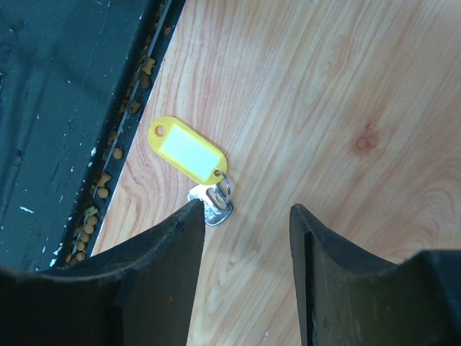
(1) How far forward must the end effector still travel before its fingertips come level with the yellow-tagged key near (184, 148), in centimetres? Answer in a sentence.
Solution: The approach depth from the fingertips to the yellow-tagged key near (184, 148) is about 3.6 centimetres.
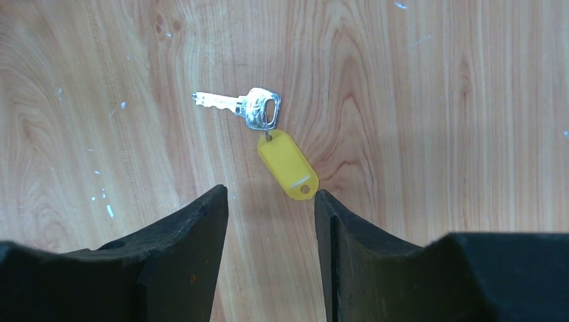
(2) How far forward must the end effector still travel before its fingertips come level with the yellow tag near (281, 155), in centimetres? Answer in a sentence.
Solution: The approach depth from the fingertips to the yellow tag near (281, 155) is about 3.2 centimetres.
